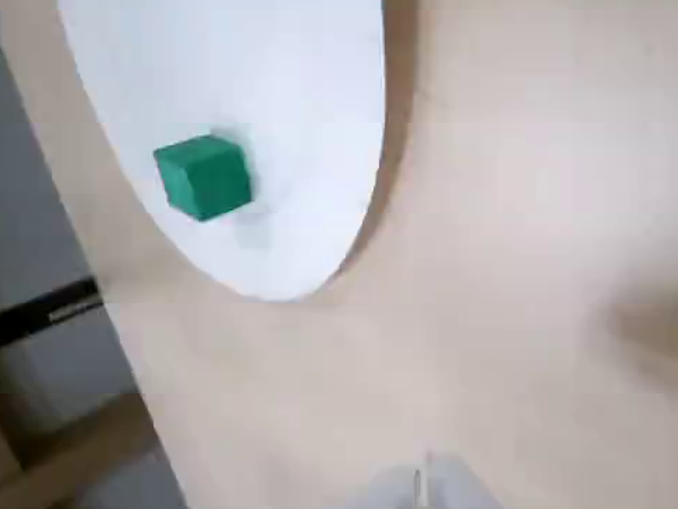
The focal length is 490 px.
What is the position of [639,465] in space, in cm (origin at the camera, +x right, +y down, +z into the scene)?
(6.1, 4.3, 10.2)

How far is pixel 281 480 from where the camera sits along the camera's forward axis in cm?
21.8

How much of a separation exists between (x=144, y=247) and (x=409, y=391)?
147 mm

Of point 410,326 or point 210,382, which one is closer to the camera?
point 410,326

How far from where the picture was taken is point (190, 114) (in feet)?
0.516

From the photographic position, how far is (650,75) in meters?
0.079

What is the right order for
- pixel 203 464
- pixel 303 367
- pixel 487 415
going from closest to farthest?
pixel 487 415 < pixel 303 367 < pixel 203 464

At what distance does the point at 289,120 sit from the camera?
0.128 metres

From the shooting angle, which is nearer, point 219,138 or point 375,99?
point 375,99

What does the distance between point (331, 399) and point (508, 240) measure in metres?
0.093

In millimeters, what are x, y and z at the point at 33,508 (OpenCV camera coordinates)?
(-309, 256, 460)

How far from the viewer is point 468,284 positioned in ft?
0.373

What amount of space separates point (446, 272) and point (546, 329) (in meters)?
0.024

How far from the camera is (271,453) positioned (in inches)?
8.49

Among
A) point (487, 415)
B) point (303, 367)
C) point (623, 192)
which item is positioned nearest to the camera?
point (623, 192)

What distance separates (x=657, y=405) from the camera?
0.312 feet

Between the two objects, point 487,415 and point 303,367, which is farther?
point 303,367

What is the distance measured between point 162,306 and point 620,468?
0.642 ft

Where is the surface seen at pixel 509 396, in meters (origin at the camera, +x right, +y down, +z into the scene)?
(0.040, 0.034, 0.117)

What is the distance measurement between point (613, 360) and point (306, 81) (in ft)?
0.292

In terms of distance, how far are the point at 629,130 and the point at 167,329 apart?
0.696 ft

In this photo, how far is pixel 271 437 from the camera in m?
0.210

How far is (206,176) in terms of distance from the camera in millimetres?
138
